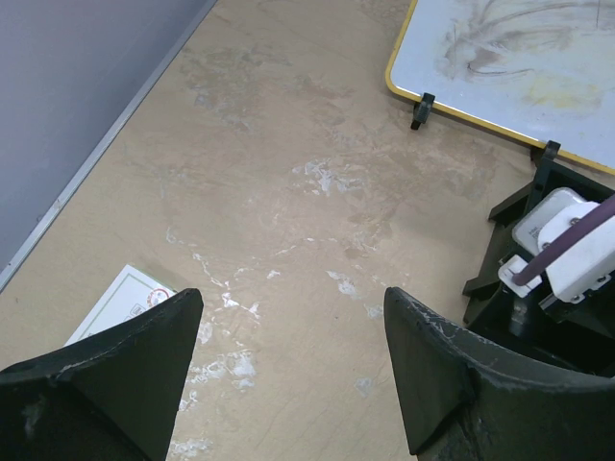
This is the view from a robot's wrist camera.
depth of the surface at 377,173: 411 mm
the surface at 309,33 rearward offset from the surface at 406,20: 64 mm
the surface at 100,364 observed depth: 77 mm
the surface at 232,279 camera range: 361 mm
